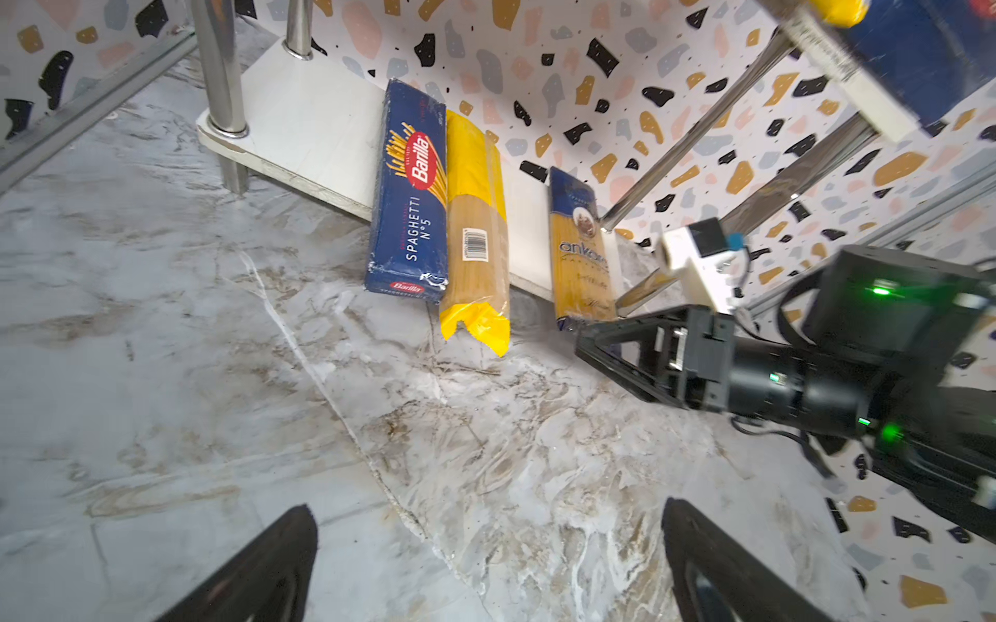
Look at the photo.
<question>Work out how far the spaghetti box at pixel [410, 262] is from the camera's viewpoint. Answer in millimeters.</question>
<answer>About 293 mm.</answer>
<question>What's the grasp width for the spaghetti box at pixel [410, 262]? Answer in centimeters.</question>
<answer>It's about 6.6 cm across.</answer>
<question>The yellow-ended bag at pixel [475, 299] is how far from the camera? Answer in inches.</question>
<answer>It's about 12.2 in away.</answer>
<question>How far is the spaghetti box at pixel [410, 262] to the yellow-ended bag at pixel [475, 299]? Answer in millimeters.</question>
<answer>Roughly 63 mm in a straight line.</answer>
